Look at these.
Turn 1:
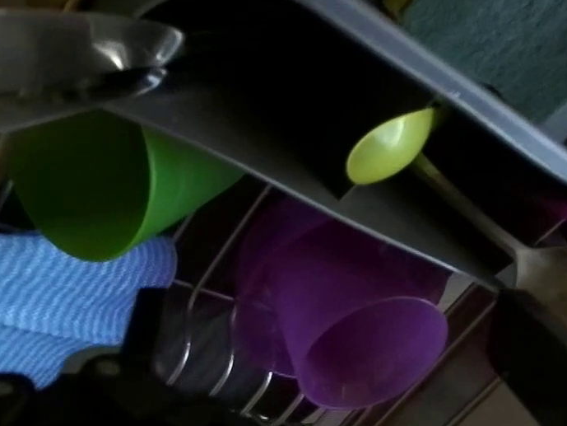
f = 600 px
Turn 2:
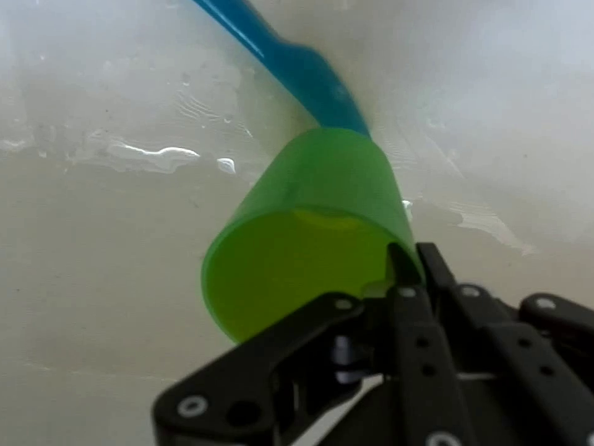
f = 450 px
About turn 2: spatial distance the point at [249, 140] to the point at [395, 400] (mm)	177
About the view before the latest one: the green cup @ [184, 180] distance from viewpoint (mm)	212
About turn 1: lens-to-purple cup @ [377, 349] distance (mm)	313
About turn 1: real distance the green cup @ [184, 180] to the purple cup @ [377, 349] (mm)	154
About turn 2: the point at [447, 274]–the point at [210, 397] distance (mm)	84
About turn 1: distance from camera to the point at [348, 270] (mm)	291
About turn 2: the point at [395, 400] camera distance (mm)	83
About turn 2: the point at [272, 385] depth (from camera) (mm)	95
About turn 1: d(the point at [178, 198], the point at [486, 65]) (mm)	179
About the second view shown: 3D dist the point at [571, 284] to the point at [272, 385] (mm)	282
